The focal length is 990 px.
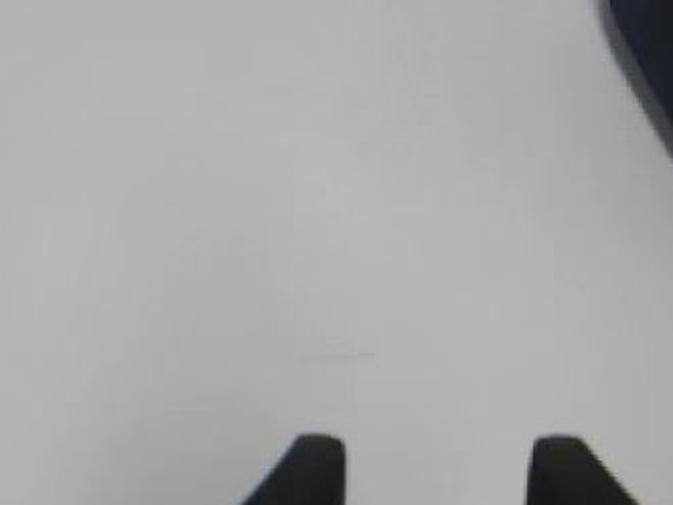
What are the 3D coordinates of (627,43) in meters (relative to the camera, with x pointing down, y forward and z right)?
(-0.115, 0.540, 0.160)

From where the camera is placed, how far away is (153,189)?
19.44 inches

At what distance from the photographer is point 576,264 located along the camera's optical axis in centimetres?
44.6

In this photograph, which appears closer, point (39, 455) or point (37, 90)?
point (39, 455)

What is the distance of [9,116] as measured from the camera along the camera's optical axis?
0.533 m

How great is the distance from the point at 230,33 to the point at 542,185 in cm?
20.3

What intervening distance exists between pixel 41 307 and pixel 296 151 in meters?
0.143

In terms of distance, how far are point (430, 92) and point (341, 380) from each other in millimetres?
183

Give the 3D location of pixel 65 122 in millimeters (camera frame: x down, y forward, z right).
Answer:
(-66, 528, -138)

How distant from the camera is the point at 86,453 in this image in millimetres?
403

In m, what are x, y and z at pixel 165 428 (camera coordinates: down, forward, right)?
(0.071, 0.407, -0.068)

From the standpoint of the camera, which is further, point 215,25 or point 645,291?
point 215,25

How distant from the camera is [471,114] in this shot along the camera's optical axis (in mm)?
514

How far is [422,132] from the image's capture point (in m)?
0.508

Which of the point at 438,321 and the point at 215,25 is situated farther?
the point at 215,25

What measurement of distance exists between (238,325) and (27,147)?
6.33 inches

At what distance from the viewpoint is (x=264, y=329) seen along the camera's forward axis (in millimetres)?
436

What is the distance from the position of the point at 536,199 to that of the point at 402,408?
5.16 inches

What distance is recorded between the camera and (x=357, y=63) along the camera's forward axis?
545 mm

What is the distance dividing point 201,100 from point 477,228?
0.167 meters

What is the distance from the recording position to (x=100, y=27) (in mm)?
577
